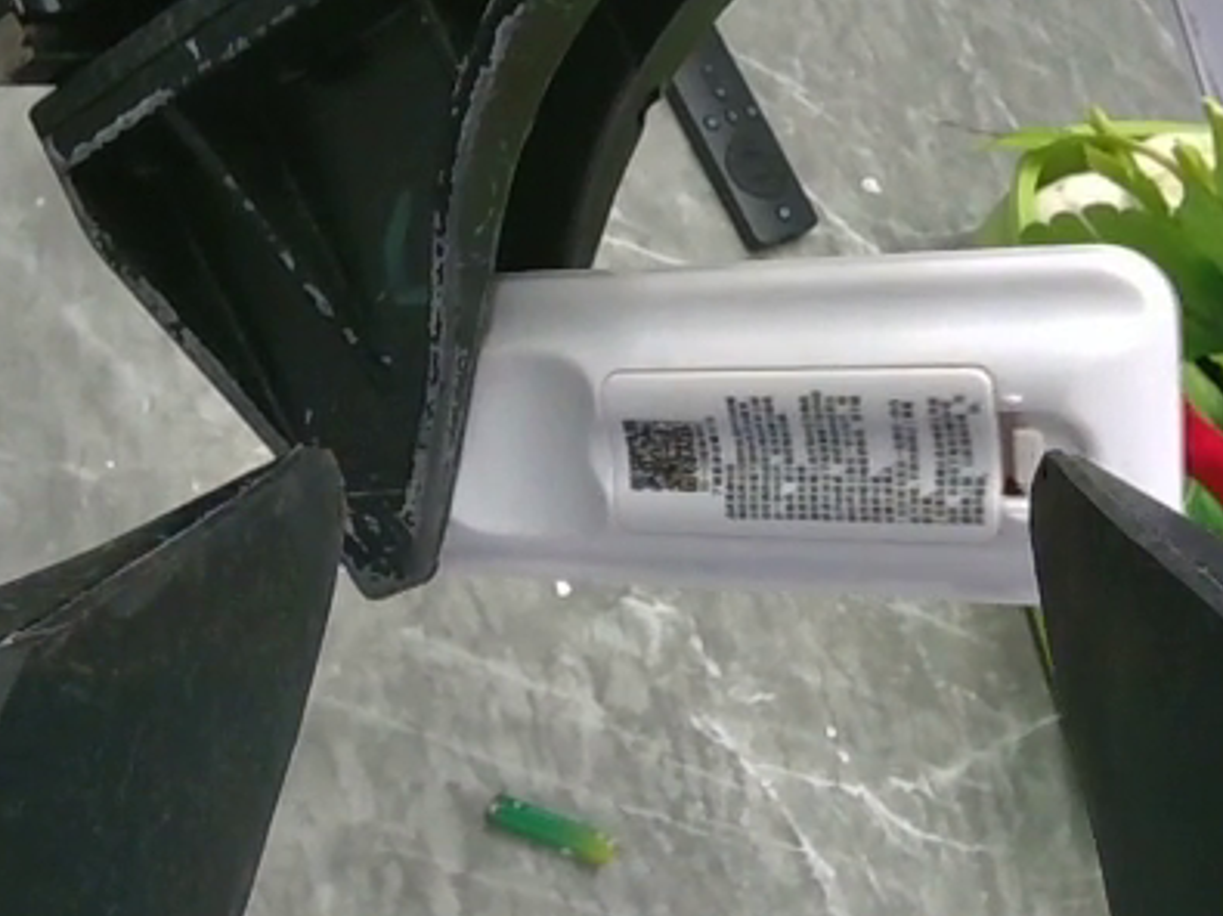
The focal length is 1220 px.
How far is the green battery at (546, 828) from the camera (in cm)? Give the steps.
Actual span ≈ 4.5 cm
Edges: (491, 807), (615, 855)
Span in pixels = √((615 − 491)² + (855 − 807)²) = 133 px
Distance = focal length × actual span ÷ span in pixels = 1220 × 4.5 ÷ 133 = 41.3 cm
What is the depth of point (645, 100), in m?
0.198
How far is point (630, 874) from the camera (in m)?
0.410
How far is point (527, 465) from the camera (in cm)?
18.4
